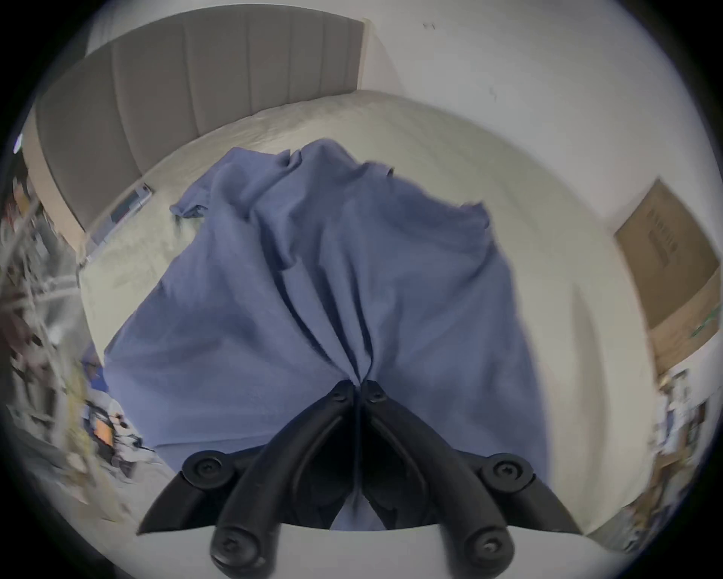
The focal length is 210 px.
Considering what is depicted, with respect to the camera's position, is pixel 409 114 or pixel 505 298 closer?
pixel 505 298

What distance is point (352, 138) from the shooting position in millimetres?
313

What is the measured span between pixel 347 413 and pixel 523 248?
0.294 m

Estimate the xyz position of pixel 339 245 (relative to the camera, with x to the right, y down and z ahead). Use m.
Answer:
(-0.018, -0.037, 0.171)

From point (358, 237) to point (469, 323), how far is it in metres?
0.116

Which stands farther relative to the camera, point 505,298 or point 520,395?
point 505,298

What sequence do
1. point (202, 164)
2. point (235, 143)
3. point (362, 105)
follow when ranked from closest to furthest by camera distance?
point (202, 164)
point (235, 143)
point (362, 105)

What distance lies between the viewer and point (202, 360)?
11.6cm

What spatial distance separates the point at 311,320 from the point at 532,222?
1.237 feet

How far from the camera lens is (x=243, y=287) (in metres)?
0.134

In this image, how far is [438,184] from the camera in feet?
0.878

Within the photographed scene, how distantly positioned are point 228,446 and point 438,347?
0.161m

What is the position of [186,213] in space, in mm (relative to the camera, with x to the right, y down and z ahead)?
(-194, -86, 175)

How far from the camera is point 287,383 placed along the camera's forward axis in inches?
4.69

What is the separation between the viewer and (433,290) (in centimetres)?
16.5

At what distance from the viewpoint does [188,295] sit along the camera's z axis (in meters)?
0.129

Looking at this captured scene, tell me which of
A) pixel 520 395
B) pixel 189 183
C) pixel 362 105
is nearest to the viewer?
pixel 520 395

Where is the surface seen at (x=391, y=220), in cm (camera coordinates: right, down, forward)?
(2.8, -6.6, 19.6)

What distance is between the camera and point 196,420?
0.315 ft

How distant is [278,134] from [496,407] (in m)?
0.489

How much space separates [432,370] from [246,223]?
0.590 feet

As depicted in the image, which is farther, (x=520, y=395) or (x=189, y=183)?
(x=189, y=183)

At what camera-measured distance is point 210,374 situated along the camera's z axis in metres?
0.114
